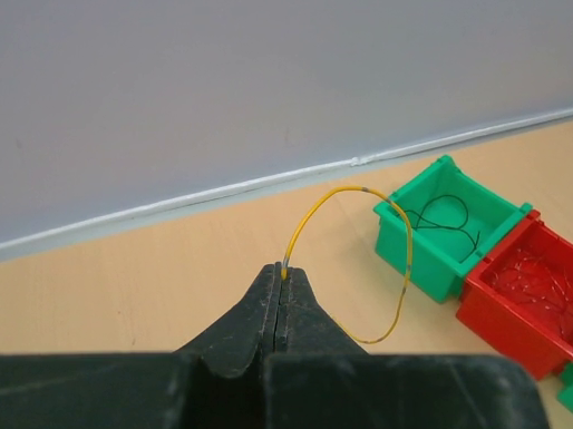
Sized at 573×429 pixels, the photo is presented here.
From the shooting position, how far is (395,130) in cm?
64.2

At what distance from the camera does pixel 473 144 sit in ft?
2.251

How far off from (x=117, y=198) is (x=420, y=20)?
16.97 inches

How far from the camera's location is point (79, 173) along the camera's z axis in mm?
512

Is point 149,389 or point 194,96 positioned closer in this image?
point 149,389

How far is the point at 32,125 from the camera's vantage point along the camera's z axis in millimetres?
448

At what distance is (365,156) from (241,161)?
0.193 metres

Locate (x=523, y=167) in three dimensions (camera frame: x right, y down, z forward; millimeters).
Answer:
(354, -70, 638)

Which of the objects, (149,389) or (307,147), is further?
(307,147)

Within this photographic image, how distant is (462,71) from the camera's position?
23.63 inches

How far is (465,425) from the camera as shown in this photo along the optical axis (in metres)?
0.030

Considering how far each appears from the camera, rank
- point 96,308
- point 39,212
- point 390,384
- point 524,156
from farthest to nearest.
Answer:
point 524,156 > point 39,212 > point 96,308 > point 390,384

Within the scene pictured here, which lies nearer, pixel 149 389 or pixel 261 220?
pixel 149 389

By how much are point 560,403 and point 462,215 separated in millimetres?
242

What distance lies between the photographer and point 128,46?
424 mm

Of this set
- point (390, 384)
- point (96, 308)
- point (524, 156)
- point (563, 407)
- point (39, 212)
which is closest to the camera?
point (390, 384)

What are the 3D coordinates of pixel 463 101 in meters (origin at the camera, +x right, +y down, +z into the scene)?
(0.265, -0.169, 0.647)

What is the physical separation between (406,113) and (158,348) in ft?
1.481

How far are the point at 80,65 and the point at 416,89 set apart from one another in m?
0.413

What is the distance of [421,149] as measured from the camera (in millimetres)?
671

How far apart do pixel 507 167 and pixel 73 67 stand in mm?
577

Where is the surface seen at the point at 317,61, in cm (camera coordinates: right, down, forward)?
(3.6, -17.8, 51.1)

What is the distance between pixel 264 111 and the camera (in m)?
0.540
